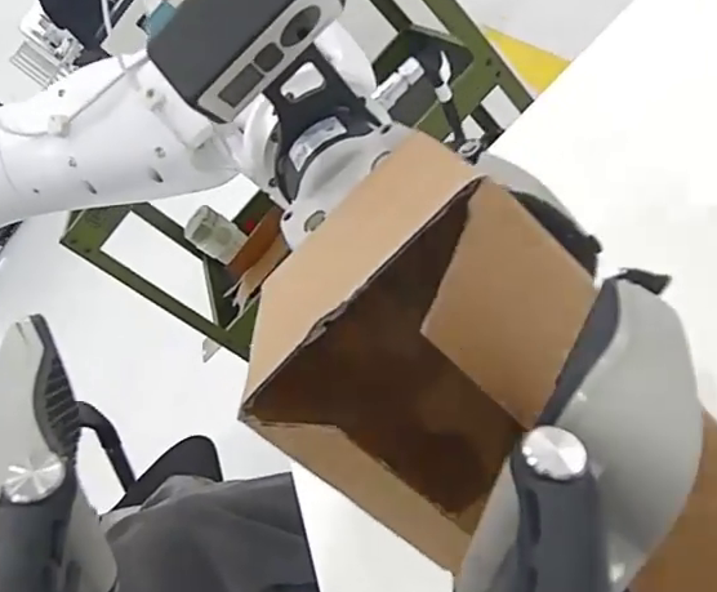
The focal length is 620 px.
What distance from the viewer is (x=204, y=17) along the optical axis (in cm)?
20.0

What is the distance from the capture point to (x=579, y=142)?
47.6 cm

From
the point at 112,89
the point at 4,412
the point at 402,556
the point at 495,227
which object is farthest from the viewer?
the point at 402,556

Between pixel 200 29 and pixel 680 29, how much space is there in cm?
40.2

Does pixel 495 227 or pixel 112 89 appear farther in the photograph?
pixel 112 89

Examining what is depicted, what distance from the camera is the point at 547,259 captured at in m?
0.144

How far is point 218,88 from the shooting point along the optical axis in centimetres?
21.0

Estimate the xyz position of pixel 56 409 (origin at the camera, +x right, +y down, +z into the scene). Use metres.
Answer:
(-0.050, 0.019, 0.097)

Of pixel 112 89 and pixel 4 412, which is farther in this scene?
pixel 112 89

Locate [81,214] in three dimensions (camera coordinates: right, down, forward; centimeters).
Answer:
(-40.1, -11.8, 85.8)

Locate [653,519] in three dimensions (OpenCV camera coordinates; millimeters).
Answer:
(39, 29, 81)

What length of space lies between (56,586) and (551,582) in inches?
2.30

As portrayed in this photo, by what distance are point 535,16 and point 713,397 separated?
64.24 inches

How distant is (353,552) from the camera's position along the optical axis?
0.439 m

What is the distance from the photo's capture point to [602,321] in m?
0.096

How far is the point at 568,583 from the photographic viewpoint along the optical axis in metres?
0.070

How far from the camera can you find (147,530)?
58.2cm

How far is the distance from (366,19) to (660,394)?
116.9cm

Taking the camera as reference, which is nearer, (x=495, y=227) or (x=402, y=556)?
(x=495, y=227)

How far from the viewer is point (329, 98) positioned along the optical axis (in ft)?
0.961

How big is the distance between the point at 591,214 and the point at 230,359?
168.5cm

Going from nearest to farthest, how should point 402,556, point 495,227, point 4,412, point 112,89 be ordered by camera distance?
point 4,412 < point 495,227 < point 112,89 < point 402,556

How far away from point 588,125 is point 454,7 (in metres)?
0.498
